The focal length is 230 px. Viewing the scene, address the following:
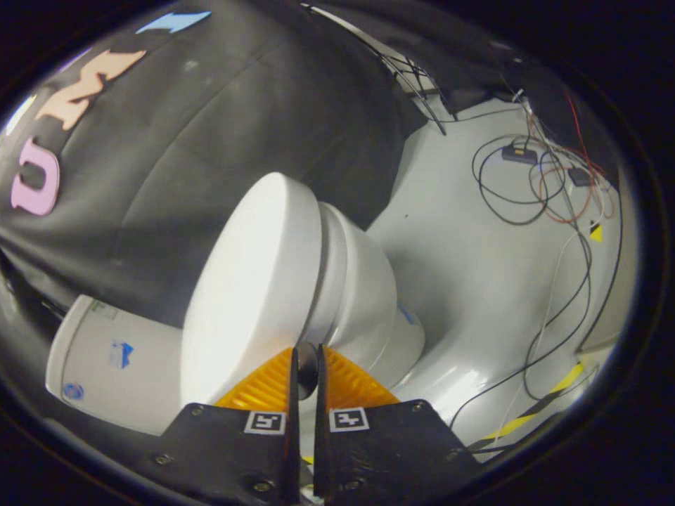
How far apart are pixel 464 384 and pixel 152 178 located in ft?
2.83

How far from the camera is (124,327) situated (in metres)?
0.31

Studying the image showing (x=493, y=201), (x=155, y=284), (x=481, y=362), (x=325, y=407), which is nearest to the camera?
(x=325, y=407)

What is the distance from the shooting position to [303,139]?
0.56 meters

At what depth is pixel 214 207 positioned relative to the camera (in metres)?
0.57

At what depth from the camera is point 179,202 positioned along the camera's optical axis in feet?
1.69

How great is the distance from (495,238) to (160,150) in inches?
32.54

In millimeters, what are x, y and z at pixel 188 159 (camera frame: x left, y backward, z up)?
(380, -465, 292)

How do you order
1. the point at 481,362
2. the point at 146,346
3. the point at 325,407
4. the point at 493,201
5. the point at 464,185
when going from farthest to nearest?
the point at 464,185 > the point at 493,201 > the point at 146,346 > the point at 481,362 > the point at 325,407

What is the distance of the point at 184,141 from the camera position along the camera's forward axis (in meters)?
0.43

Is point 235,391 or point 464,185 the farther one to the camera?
point 464,185

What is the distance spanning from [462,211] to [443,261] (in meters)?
0.16

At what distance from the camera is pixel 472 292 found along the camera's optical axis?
1.222 ft

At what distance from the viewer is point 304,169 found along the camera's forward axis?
0.62m

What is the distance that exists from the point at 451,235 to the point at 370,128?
1.473ft

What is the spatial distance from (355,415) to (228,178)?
0.64 m

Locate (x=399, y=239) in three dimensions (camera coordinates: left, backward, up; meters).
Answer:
(-0.170, -0.613, 0.043)

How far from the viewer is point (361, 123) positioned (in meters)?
0.60

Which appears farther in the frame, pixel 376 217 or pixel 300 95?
pixel 376 217

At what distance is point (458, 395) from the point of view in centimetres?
25.7

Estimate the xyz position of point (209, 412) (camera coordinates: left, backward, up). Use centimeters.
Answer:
(4.4, -5.4, -6.7)

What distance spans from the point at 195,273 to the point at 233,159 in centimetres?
43.5

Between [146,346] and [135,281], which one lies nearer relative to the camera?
[146,346]
